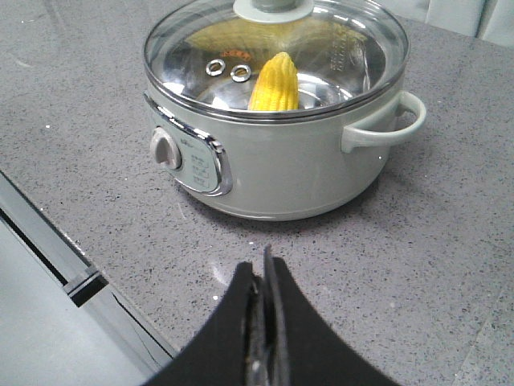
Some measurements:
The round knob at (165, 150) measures 36 mm across.
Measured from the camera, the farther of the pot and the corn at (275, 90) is the corn.
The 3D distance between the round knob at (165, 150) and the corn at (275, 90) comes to 127 mm.
